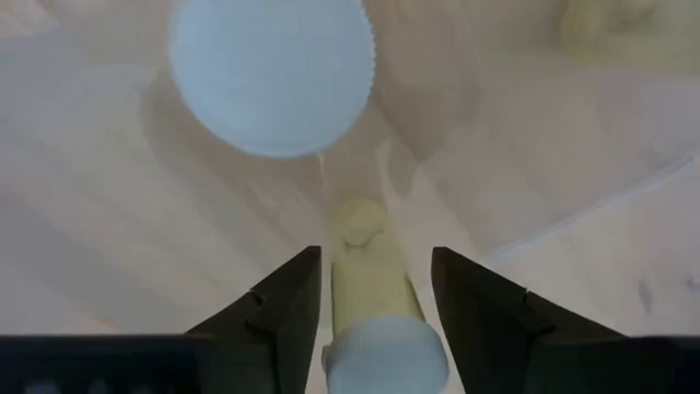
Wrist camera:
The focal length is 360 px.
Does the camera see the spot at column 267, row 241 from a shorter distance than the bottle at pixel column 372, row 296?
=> no
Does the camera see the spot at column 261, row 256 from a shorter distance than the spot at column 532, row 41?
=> no
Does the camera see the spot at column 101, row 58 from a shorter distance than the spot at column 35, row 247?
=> yes
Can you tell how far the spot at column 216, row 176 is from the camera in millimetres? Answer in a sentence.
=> The spot at column 216, row 176 lies at roughly 122 mm from the camera.
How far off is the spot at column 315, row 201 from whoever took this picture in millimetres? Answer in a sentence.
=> The depth of the spot at column 315, row 201 is 130 mm.
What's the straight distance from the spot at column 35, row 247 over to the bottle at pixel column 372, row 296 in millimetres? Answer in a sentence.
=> The spot at column 35, row 247 and the bottle at pixel column 372, row 296 are 128 mm apart.
